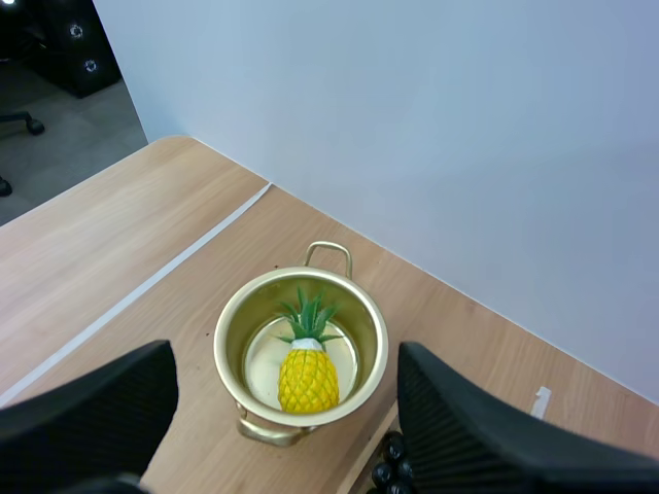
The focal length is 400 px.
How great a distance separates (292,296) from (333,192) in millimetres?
173

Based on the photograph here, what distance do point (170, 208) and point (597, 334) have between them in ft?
1.833

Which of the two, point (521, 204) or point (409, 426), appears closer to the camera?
point (409, 426)

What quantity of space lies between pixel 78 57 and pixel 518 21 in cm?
214.7

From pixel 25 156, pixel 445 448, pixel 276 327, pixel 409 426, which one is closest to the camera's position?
pixel 445 448

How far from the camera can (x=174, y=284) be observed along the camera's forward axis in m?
0.491

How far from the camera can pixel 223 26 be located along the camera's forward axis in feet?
1.542

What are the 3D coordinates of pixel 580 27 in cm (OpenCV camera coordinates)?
(17.2, -15.5, 27.3)

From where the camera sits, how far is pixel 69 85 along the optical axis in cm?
193.5

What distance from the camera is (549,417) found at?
0.421 meters

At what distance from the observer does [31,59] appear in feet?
6.520

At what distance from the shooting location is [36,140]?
1.734 meters

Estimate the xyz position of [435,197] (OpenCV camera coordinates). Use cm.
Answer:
(11.4, -6.0, 44.3)

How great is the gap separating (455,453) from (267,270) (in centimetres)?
45.4

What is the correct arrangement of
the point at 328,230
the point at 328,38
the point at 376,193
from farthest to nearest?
the point at 328,230, the point at 376,193, the point at 328,38

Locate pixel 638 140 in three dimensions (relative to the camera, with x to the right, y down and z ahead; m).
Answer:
(0.229, -0.083, 0.295)

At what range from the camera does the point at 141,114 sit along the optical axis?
0.726 m

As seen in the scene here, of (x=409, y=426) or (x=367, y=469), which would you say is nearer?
(x=409, y=426)

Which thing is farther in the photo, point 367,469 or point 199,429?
point 199,429

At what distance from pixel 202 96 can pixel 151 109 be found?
0.166 meters

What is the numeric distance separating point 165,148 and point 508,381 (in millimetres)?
602

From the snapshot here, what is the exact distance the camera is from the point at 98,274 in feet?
1.615

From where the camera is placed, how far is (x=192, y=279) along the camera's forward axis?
498 millimetres
